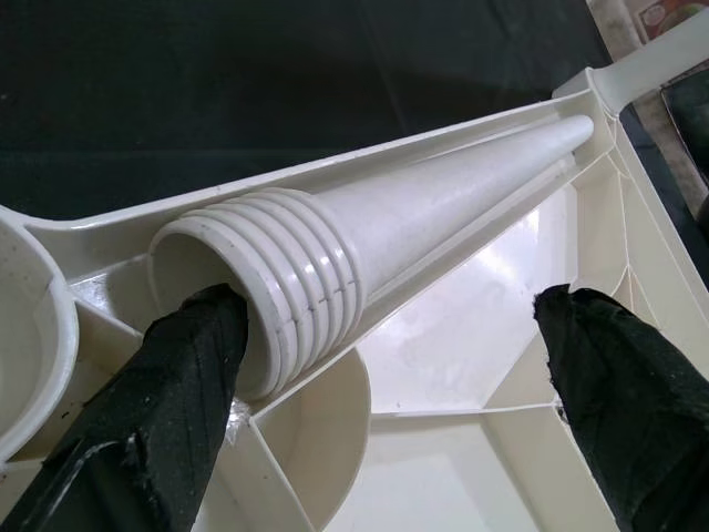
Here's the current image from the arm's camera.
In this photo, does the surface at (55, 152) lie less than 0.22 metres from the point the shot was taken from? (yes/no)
yes
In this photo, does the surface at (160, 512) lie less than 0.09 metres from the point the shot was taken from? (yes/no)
yes
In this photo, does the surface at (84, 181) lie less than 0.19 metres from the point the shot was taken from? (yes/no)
yes
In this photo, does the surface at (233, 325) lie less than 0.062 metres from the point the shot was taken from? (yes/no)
no
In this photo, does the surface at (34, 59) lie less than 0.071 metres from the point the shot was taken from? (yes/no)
no
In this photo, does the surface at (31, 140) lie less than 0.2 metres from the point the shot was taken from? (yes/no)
yes
